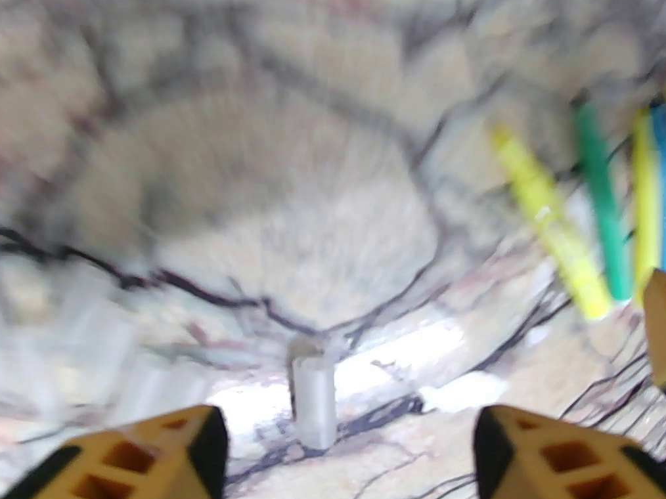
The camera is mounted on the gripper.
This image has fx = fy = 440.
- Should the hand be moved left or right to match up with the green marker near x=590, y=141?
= right
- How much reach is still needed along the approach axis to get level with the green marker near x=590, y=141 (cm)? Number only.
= 11.2
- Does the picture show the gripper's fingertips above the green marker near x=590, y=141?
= no
